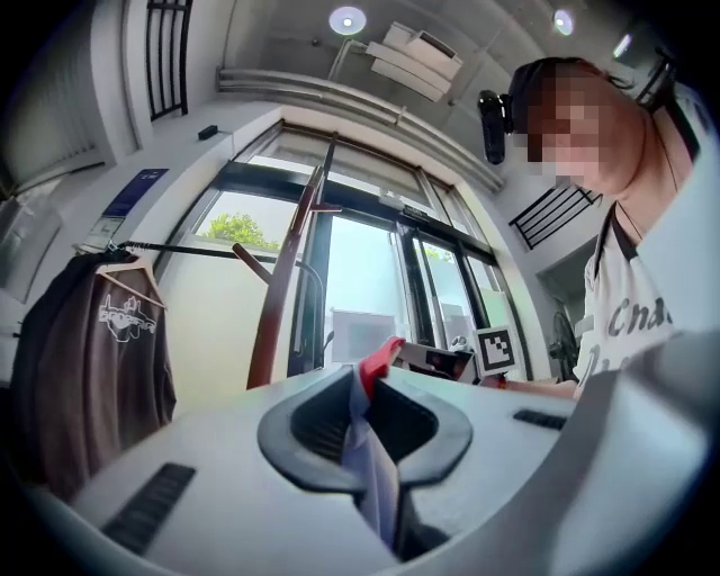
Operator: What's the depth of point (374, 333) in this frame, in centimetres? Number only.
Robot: 103.4
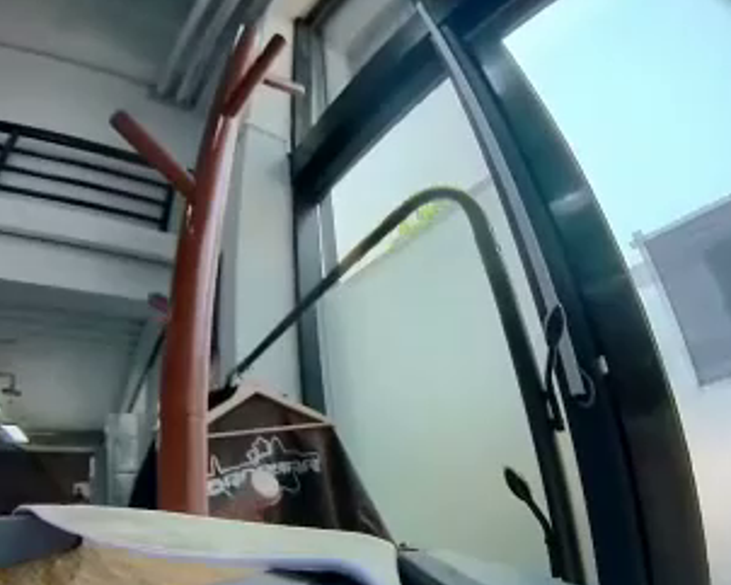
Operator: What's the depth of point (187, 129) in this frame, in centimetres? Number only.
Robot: 331.8
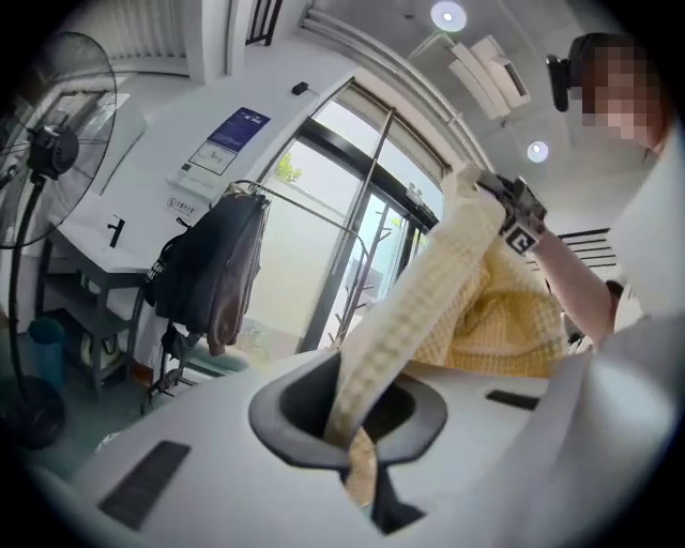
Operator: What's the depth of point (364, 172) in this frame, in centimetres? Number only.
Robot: 174.3
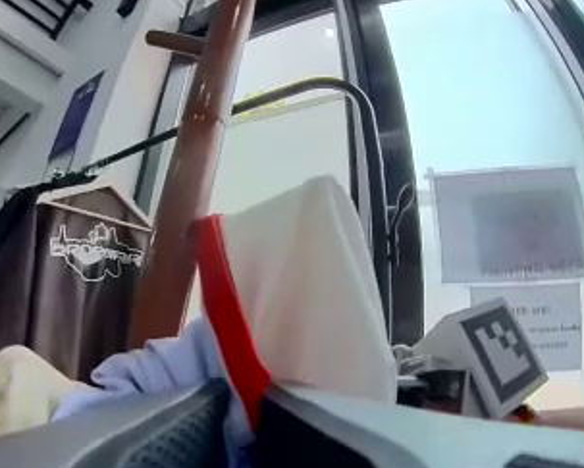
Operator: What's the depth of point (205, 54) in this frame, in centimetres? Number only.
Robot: 21.8
